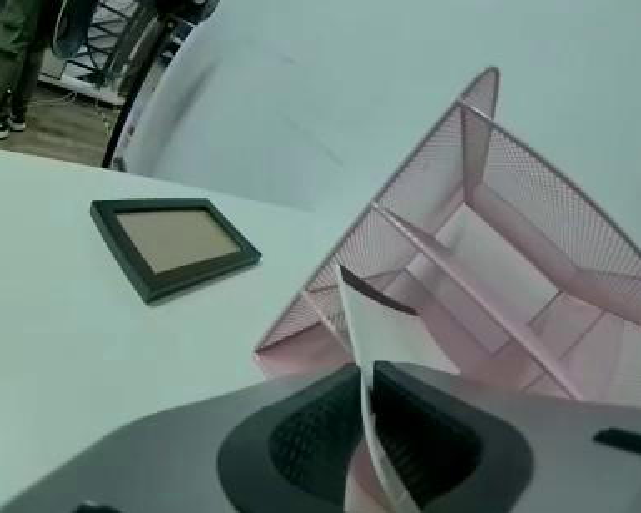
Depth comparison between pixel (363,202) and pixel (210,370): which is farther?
Between pixel (363,202) and pixel (210,370), the more distant from the lens is pixel (363,202).
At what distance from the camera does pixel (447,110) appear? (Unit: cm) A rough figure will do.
The photo places pixel (447,110) at a depth of 12 centimetres.
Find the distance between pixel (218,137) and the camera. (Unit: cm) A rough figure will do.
The distance from the camera to pixel (218,137) comes out to 81 centimetres.
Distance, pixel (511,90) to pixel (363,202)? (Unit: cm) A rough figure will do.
The Euclidean distance from pixel (511,90) to pixel (363,202) measures 40 centimetres.
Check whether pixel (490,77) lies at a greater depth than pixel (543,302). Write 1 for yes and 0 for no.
0
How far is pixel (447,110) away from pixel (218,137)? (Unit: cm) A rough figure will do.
The direct distance between pixel (447,110) and pixel (218,137) works out to 88 centimetres.
